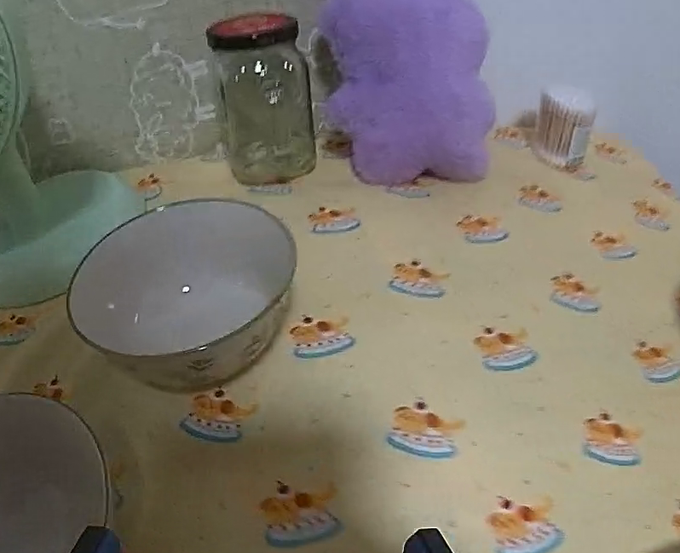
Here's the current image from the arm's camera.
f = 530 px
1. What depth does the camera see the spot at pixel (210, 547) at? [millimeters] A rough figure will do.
223
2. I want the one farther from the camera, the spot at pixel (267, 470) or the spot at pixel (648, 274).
spot at pixel (648, 274)
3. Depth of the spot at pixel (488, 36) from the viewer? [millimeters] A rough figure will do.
409
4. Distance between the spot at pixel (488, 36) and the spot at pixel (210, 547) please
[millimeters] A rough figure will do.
433
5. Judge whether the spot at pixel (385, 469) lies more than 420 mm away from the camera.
No
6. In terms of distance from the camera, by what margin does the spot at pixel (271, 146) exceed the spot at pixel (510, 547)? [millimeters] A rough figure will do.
200
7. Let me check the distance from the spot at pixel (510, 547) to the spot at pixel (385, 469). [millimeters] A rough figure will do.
76
